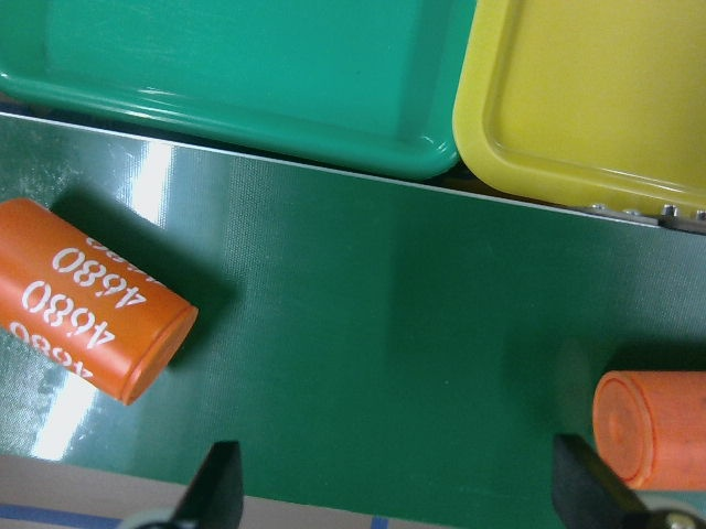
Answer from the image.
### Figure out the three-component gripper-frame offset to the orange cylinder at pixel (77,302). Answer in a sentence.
In gripper coordinates, the offset from the fingertips to the orange cylinder at pixel (77,302) is 11.1 centimetres left, 4.1 centimetres up and 2.7 centimetres forward.

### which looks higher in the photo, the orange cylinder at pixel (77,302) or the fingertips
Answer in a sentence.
The orange cylinder at pixel (77,302) is higher in the photo.

